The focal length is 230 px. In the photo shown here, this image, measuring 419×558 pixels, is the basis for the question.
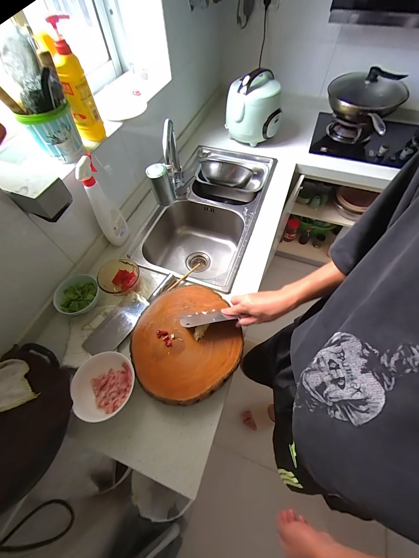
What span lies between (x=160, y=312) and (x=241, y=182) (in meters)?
0.673

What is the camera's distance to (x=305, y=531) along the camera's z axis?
0.443 meters

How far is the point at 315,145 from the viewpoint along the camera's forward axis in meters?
1.331

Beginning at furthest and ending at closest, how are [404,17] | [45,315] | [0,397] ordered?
1. [404,17]
2. [45,315]
3. [0,397]

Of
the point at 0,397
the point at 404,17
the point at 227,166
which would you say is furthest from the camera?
the point at 404,17

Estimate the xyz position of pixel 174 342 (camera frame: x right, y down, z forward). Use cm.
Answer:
(-9.2, 16.7, 58.8)

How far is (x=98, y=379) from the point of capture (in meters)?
0.579

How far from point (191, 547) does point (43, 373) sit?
1064 mm

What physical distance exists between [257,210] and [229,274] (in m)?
0.318

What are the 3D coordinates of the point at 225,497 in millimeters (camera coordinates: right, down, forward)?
(75, 1047, 1082)

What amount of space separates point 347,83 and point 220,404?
4.975ft

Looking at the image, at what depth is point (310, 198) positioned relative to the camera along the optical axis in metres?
1.320

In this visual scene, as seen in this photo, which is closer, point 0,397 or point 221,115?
point 0,397

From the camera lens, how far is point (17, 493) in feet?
1.362

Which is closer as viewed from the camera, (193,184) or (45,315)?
(45,315)

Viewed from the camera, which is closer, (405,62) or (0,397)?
(0,397)

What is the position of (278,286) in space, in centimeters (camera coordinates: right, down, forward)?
(51.2, 5.4, 167.2)

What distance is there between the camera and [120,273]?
2.403ft

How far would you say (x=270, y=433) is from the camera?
1169mm

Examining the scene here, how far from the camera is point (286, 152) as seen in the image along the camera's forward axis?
1.151 metres

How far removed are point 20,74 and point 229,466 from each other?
1.624m

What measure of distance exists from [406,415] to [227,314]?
0.396 m

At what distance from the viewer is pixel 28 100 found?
49.9cm
